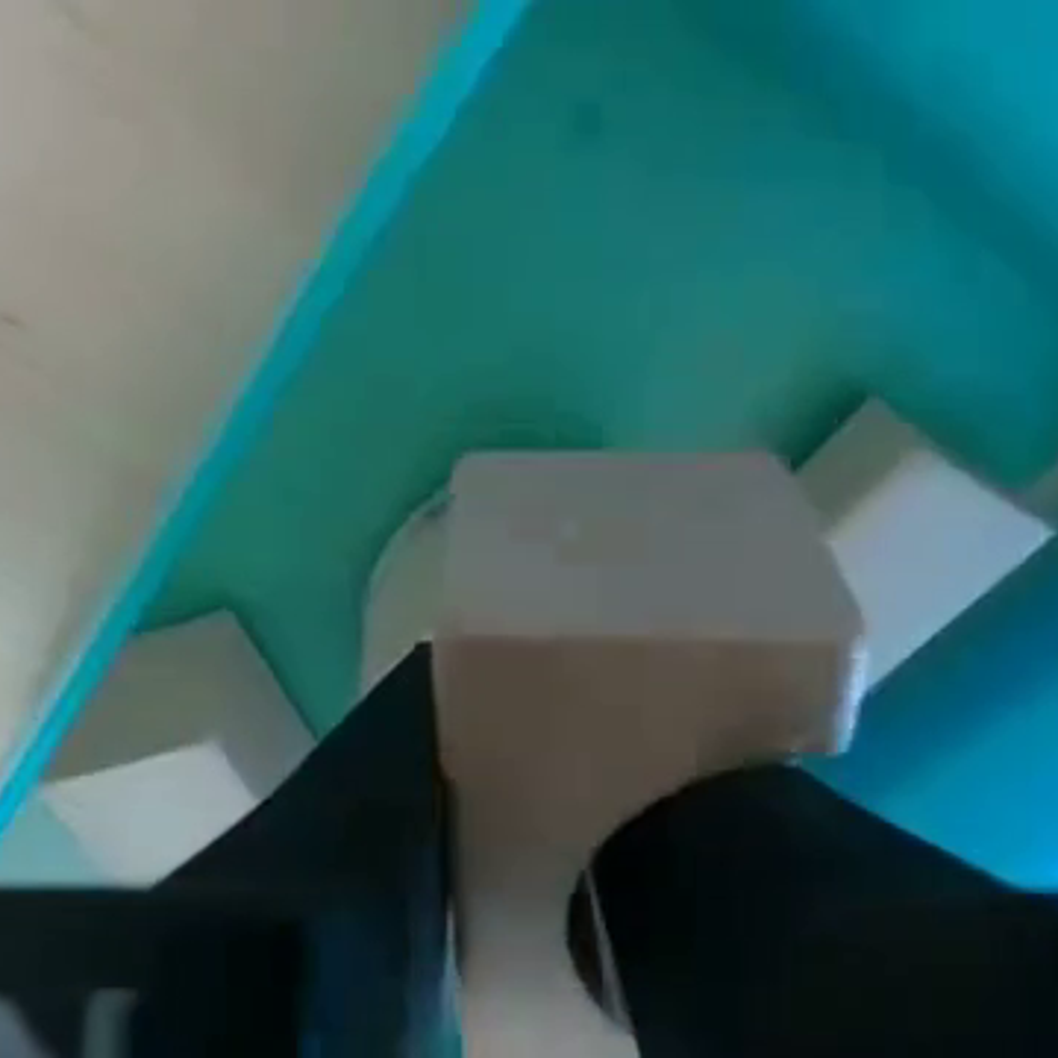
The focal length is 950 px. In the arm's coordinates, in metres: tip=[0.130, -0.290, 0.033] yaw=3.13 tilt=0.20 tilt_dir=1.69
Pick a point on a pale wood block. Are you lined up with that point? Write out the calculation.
Pale wood block: pixel (633, 589)
Where the gripper would land: (498, 684)
Error right in the image ≈ 0.007 m
Error up in the image ≈ 0.029 m
Image right, in the arm's axes = (cos(yaw), sin(yaw)) = (cos(3.13), sin(3.13)) = (-1.000, 0.012)
Image up, in the arm's axes = (-sin(yaw), cos(yaw)) = (-0.012, -1.000)
Move = error right × image right + error up × image up = 0.007 × (-1.000, 0.012) + 0.029 × (-0.012, -1.000) = (-0.007, -0.029) m
Target = tip + move = (0.130, -0.290) + (-0.007, -0.029) = (0.123, -0.319) m
Length of the move = √((-0.007)² + (-0.029)²) = 0.030 m
Lined up (within 0.02 m)? 0.030 ≥ 0.02, so no
